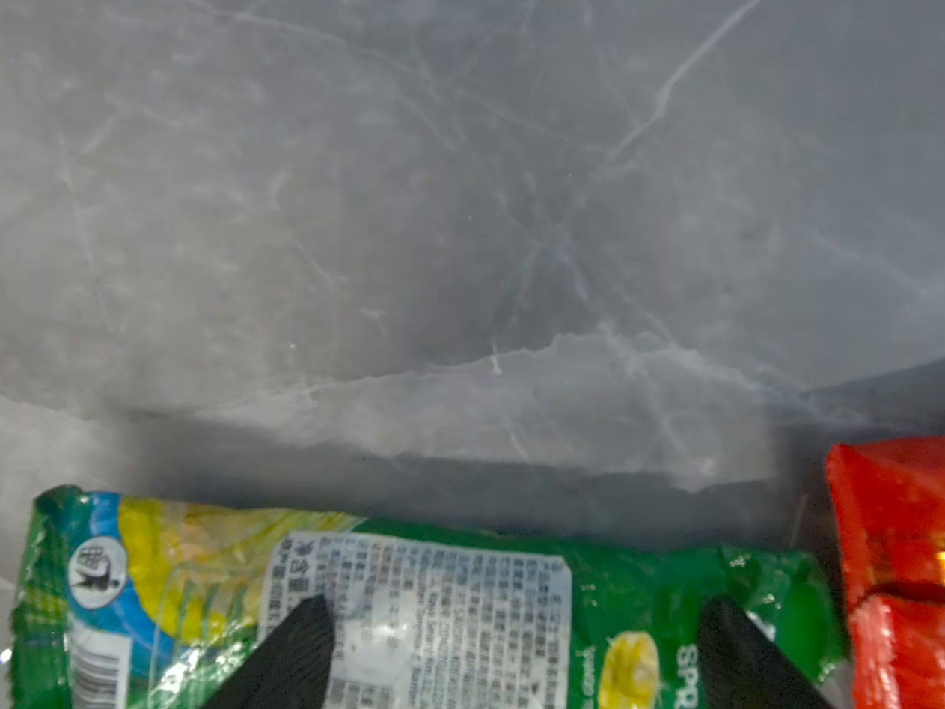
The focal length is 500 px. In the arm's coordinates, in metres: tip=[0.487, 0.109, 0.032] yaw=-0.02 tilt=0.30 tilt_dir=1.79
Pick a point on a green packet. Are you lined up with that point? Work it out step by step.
Green packet: pixel (517, 663)
Where the gripper would land: (517, 627)
Gap right in the image ≈ 0.001 m
Gap up in the image ≈ -0.003 m
Image right, in the arm's axes = (cos(yaw), sin(yaw)) = (cos(-0.02), sin(-0.02)) = (1.000, -0.020)
Image up, in the arm's axes = (-sin(yaw), cos(yaw)) = (0.020, 1.000)
Move = gap right × image right + gap up × image up = 0.001 × (1.000, -0.020) + (-0.003) × (0.020, 1.000) = (0.001, -0.003) m
Goal = tip + move = (0.487, 0.109) + (0.001, -0.003) = (0.488, 0.106) m
Distance to move = √(0.001² + (-0.003)²) = 0.003 m
Lined up (within 0.02 m)? 0.003 < 0.02, so yes
